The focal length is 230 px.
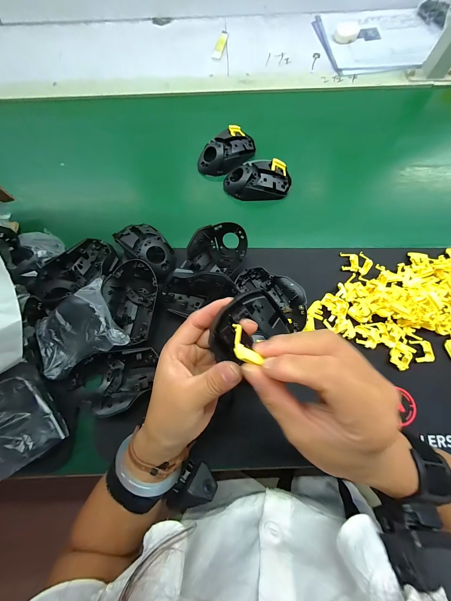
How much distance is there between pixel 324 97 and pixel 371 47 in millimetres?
119

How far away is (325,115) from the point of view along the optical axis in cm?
66.0

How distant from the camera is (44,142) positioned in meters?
0.424

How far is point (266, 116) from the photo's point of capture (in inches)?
26.09

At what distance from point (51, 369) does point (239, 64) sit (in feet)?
2.373

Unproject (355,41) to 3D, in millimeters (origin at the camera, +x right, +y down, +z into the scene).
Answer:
(305, -609, 548)

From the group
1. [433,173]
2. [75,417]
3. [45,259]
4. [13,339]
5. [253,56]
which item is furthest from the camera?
[253,56]

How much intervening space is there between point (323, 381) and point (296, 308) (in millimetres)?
206

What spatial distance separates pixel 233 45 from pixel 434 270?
2.202 ft

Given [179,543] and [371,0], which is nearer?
[179,543]

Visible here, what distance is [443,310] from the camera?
0.324 metres

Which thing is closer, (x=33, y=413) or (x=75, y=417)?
(x=33, y=413)

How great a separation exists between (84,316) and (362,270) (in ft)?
1.292

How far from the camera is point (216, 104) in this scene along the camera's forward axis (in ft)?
2.047

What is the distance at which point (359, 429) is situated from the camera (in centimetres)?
11.8

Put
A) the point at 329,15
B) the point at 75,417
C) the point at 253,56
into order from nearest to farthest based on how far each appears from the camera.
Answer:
the point at 75,417
the point at 253,56
the point at 329,15

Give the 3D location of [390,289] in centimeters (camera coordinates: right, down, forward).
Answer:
(23.2, -1.5, 32.7)

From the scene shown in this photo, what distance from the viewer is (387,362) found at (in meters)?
0.317

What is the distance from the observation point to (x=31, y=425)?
27.9 cm

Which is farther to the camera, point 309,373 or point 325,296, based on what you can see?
point 325,296

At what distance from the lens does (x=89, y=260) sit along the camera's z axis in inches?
14.46

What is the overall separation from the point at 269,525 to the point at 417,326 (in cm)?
30.3

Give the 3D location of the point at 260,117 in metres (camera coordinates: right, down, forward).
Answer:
(0.099, -0.519, 0.662)
